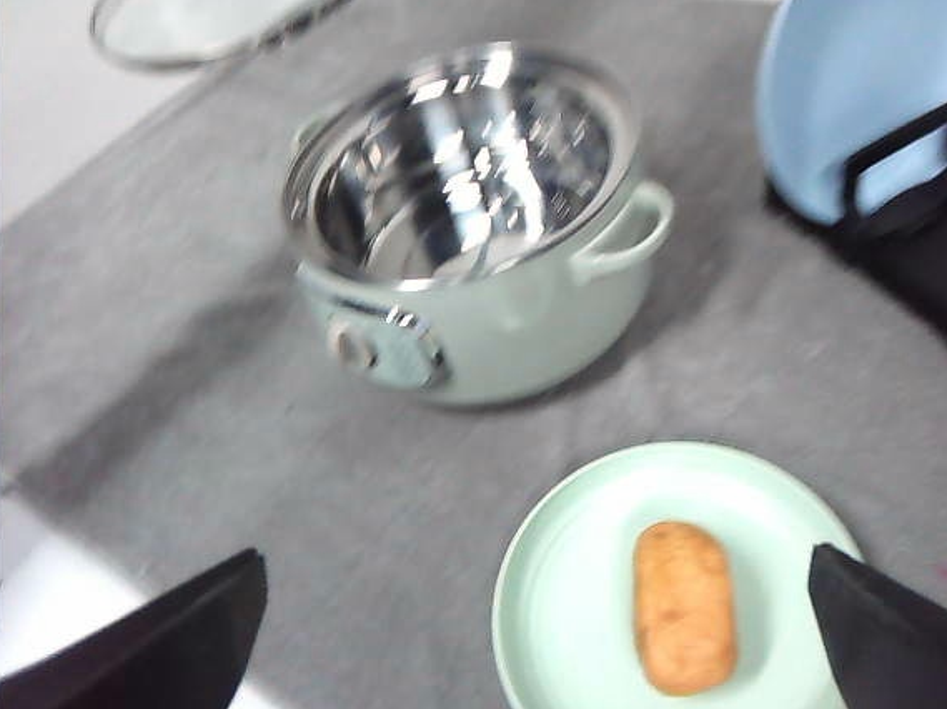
[request] closest to cam between the plate located at 558,661 and the table located at 824,376?
[reply] That's the plate.
[request] For a 0.02 m opening, is the potato located at 686,608 narrow enough?
[reply] No
[request] how long the potato located at 686,608 in real life
No need to be exact.
[reply] Roughly 0.09 m.
